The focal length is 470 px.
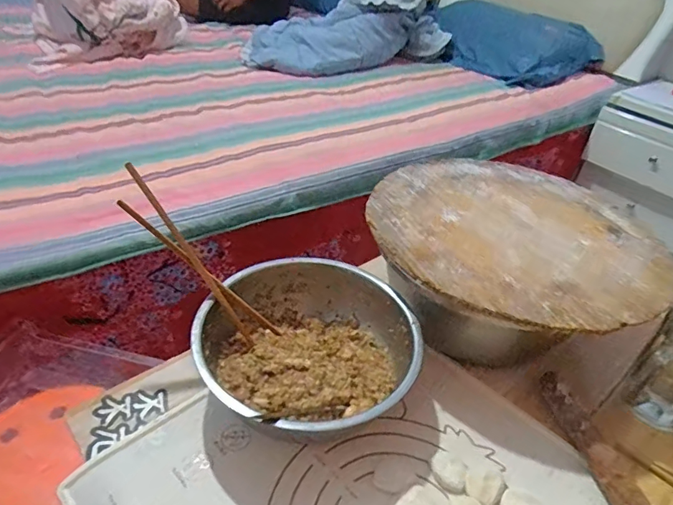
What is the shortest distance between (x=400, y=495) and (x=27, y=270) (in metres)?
0.643

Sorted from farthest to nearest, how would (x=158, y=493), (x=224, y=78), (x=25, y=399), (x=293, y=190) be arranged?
(x=224, y=78) > (x=293, y=190) > (x=25, y=399) > (x=158, y=493)

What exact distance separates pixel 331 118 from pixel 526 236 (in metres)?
0.807

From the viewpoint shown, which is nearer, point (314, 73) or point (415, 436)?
point (415, 436)

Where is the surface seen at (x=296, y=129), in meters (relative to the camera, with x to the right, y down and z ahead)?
(-0.100, -0.307, 1.184)

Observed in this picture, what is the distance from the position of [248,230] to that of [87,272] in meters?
0.308

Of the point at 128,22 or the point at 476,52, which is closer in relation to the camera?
the point at 128,22

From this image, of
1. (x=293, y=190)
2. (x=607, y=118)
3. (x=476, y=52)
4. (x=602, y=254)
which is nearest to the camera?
(x=602, y=254)

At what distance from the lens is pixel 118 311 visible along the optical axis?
0.846 metres

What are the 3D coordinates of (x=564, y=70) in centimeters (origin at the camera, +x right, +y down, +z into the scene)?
(81.5, -65.3, 170.2)

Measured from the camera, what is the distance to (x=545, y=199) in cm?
65.1

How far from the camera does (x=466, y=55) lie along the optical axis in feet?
5.859

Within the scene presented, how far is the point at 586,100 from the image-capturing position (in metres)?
1.599

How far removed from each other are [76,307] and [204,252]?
236 millimetres

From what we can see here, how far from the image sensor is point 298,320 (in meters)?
0.593

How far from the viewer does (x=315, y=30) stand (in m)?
1.582

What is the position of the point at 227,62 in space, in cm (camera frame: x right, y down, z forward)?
(-34.9, -60.6, 149.9)

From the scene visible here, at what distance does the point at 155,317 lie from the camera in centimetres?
90.8

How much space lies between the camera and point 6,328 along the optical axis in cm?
72.7

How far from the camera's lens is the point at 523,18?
1.741m

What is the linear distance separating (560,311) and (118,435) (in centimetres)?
44.8

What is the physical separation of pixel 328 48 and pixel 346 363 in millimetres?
1267

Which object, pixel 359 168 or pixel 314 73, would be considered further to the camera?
pixel 314 73
